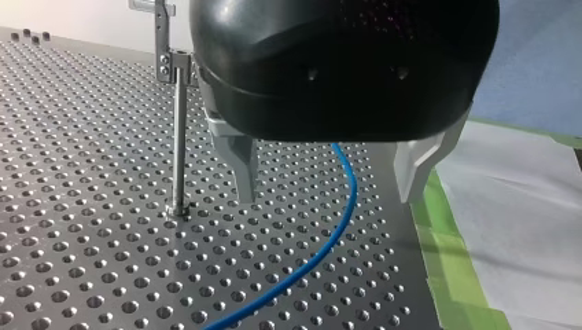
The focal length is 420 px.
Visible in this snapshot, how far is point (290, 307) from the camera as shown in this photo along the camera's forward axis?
263mm

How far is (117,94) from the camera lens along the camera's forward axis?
0.505 m

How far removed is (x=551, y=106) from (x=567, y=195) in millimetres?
357

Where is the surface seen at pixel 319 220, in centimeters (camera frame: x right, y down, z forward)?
(2.0, 3.6, 34.9)

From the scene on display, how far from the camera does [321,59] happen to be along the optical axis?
78 mm

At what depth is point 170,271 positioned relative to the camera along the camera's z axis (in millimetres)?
272

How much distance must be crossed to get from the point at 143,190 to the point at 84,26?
3.101ft

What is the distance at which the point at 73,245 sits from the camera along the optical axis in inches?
10.91

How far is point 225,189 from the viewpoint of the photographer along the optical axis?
1.201 feet

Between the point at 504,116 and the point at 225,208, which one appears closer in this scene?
the point at 225,208

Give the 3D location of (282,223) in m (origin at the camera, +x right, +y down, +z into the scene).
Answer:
(-0.011, 0.037, 0.338)

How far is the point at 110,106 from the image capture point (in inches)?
18.48

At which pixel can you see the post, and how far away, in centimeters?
[180, 138], 29.6 centimeters

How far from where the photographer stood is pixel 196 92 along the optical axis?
551mm

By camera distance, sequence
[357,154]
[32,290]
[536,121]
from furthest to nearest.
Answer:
[536,121]
[357,154]
[32,290]

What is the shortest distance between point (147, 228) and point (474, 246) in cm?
26.9

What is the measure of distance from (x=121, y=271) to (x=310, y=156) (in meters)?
0.239
